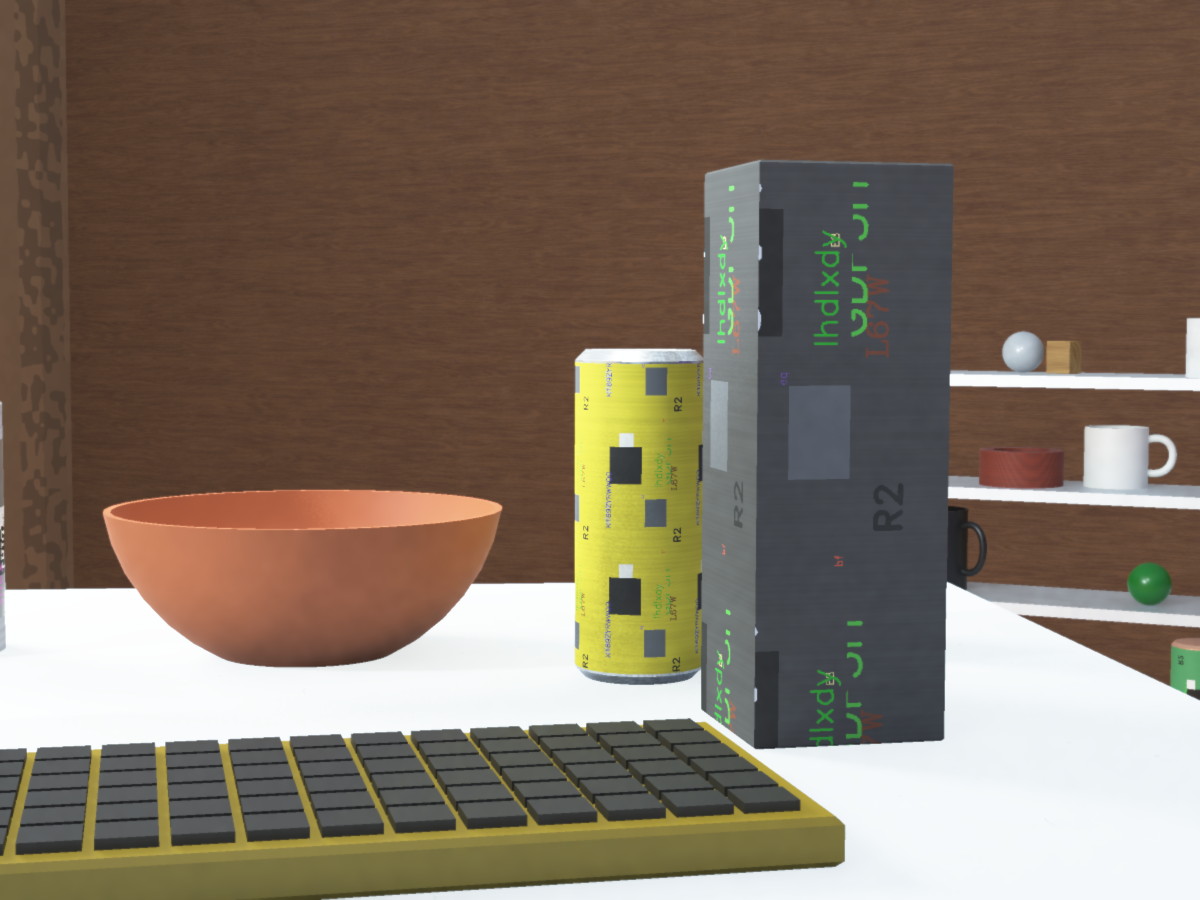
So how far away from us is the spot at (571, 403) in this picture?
183.9 inches
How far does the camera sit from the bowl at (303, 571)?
30.9 inches
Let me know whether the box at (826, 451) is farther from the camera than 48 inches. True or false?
false
